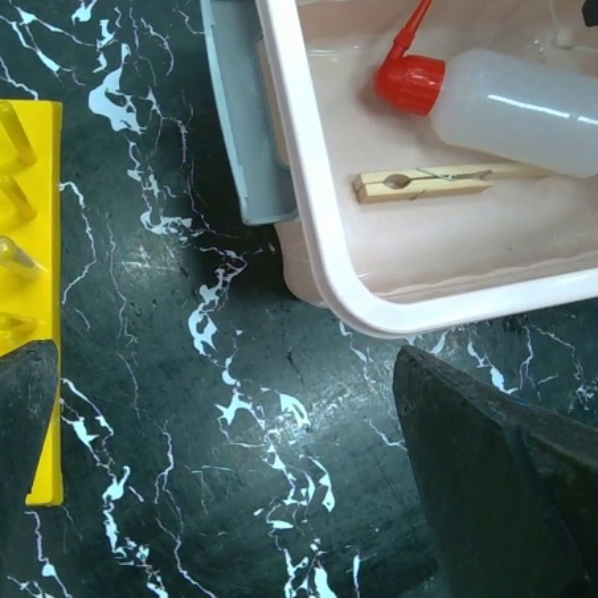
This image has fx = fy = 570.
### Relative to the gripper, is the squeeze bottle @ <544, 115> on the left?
no

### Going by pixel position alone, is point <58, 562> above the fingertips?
no

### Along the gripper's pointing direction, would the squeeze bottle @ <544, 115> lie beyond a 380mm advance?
no

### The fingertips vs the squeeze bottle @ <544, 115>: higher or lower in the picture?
lower

